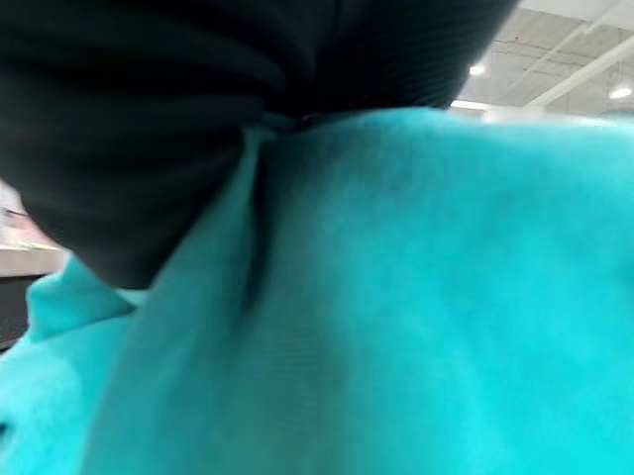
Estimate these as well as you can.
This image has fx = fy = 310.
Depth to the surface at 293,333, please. 0.062 meters
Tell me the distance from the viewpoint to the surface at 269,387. 0.061 meters
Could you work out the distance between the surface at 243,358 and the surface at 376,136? 0.053 meters
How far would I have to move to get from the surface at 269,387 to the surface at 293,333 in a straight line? 0.011 meters
